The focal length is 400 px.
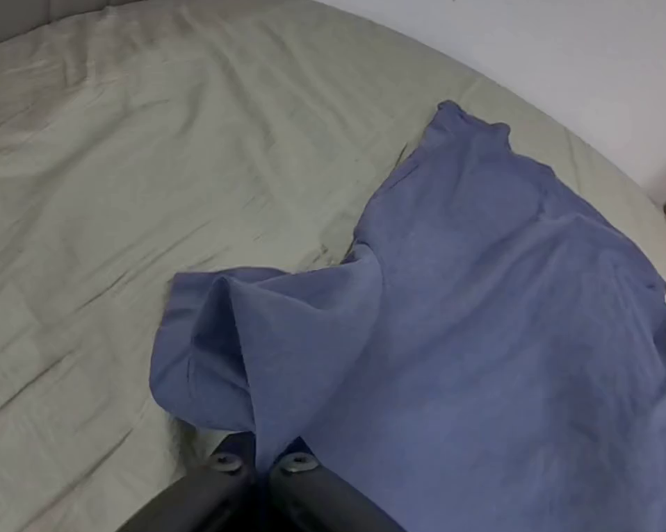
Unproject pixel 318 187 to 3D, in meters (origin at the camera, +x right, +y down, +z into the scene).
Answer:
(-0.011, -0.068, 0.335)

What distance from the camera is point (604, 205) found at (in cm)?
64.4

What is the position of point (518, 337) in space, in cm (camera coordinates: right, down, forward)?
(15.6, 5.9, 30.7)

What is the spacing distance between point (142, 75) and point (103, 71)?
4.6cm

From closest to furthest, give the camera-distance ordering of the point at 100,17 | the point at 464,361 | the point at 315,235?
the point at 464,361, the point at 315,235, the point at 100,17

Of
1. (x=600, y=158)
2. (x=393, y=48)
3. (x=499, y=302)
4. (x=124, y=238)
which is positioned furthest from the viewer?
(x=600, y=158)

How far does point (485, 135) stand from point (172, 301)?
491 millimetres

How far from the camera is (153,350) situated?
0.621 ft

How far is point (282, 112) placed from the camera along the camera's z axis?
0.40 meters

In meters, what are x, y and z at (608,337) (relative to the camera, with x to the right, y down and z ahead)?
(0.292, 0.072, 0.351)

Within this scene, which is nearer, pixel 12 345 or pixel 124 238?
pixel 12 345

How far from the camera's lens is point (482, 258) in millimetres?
350

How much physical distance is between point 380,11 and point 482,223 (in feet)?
2.66

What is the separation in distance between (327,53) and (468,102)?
27.9cm

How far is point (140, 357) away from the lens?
18.7cm

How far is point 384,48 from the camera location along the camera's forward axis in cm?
73.3

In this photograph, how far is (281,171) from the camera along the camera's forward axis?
33.1cm

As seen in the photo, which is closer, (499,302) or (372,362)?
(372,362)

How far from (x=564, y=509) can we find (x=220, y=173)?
364mm

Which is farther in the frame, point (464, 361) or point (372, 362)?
point (464, 361)

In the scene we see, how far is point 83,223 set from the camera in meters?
0.23

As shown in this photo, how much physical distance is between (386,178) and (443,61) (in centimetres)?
64.2

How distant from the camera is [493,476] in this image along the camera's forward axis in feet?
0.72
